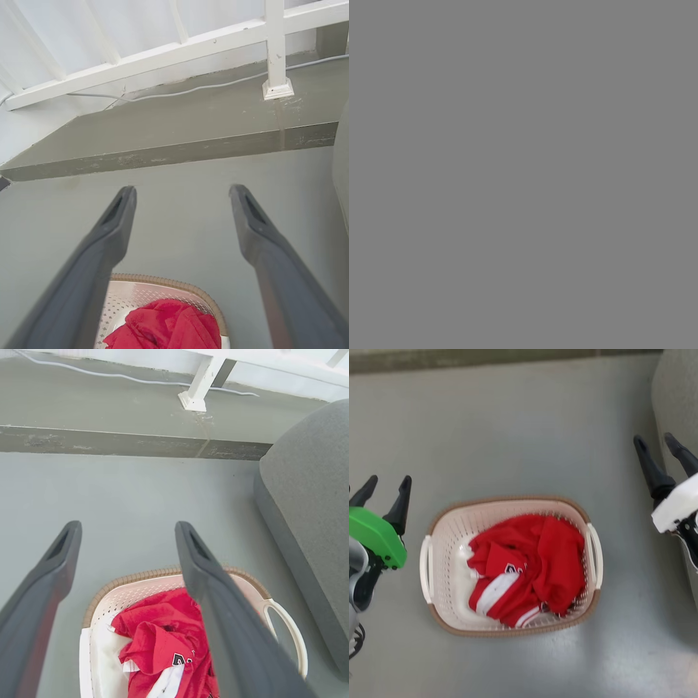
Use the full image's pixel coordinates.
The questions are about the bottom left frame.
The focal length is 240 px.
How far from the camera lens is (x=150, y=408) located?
64.3 cm

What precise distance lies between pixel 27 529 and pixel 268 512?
1.765 feet

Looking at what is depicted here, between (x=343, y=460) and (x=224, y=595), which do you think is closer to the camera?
(x=224, y=595)

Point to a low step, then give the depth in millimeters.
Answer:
[3,438], 443 millimeters

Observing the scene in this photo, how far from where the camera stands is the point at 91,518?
48.9cm

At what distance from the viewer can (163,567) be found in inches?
19.69

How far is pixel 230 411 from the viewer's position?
0.795 metres

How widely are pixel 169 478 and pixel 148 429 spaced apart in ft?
0.439

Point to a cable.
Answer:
(120, 375)

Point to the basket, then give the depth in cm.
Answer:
(110, 596), 31.1 cm

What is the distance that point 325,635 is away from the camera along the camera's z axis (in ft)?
1.726

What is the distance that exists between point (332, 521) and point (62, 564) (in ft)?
1.671

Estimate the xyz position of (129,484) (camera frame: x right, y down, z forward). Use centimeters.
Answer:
(-10.9, -9.7, 57.6)

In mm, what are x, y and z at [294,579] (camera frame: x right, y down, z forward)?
(273, 129, 624)

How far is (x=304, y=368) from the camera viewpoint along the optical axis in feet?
2.371

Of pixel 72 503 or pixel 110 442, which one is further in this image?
pixel 110 442

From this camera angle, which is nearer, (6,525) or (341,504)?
(6,525)

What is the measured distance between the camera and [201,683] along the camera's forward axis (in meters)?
0.349

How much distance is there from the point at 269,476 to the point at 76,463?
45.2 centimetres

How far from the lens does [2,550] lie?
381mm
